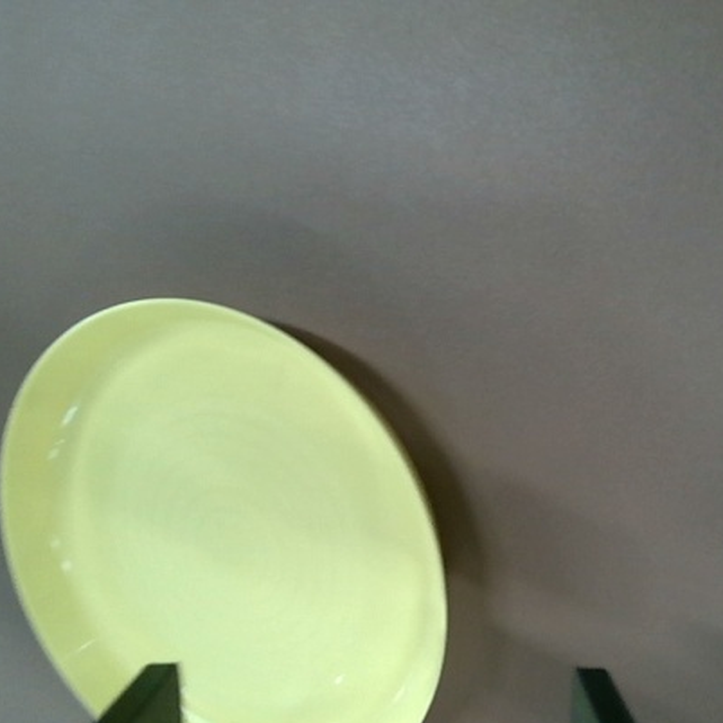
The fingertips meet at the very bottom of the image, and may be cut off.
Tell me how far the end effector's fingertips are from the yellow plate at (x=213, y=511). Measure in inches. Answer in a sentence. The gap between the jaw tips and the yellow plate at (x=213, y=511) is about 4 in.
